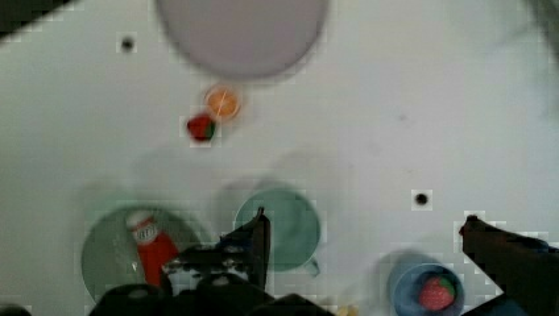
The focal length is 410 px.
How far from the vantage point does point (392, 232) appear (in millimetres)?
616

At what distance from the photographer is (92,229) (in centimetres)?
61.4

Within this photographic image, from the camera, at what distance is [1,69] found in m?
0.619

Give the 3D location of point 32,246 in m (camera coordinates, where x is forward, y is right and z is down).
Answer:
(0.616, -0.383, 0.141)

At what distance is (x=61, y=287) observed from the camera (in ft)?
2.020

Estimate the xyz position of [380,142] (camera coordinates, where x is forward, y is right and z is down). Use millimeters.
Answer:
(619, 144, -16)

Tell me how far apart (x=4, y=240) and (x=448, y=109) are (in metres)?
0.702

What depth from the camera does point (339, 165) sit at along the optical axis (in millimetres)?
618

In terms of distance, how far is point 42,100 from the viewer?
0.618 m

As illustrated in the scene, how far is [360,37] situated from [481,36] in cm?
18.4

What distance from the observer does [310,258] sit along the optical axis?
0.613 meters

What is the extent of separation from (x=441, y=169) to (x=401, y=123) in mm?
92

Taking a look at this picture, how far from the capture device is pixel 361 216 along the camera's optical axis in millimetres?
616

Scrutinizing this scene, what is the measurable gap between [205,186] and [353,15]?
0.346 meters

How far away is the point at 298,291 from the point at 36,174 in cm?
43.3

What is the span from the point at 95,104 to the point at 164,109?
0.340 ft

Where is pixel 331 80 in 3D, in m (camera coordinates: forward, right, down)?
(0.620, 0.070, -0.111)

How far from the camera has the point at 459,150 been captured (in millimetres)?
618
